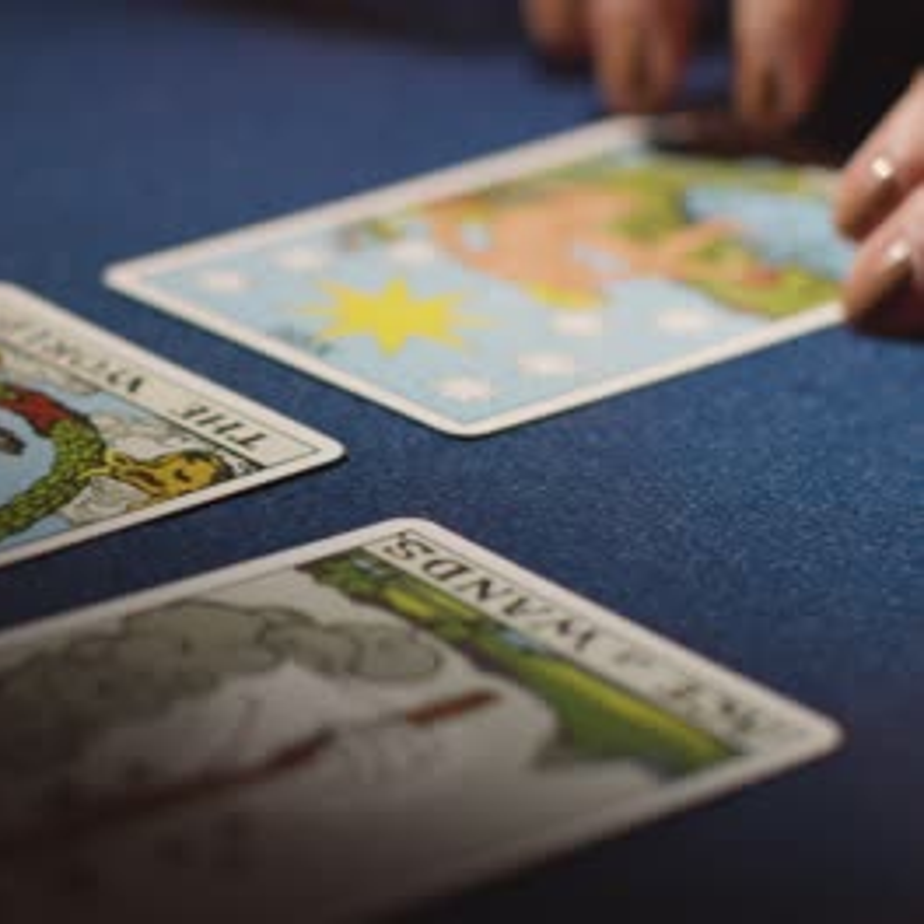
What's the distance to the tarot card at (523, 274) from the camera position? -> 45.3 centimetres
